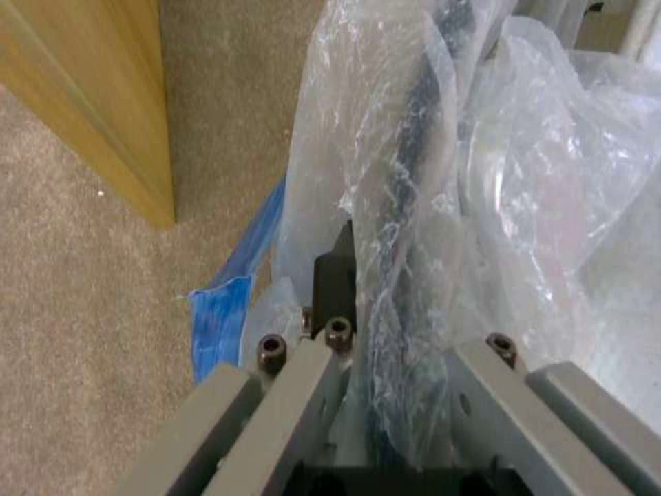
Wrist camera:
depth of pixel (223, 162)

Around 41.4 cm.

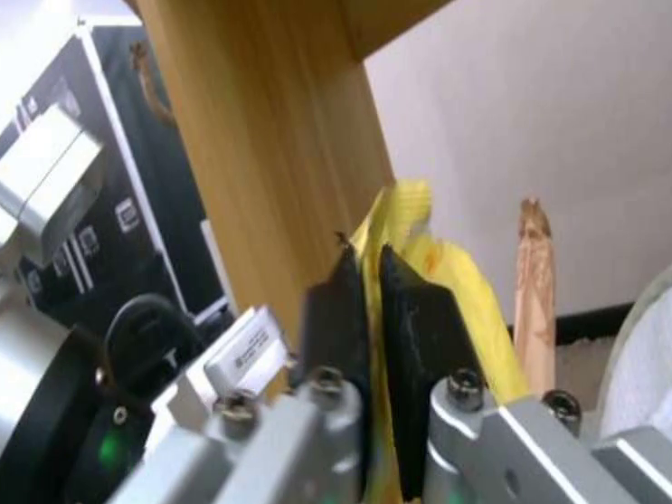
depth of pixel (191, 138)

Around 44.9 cm.

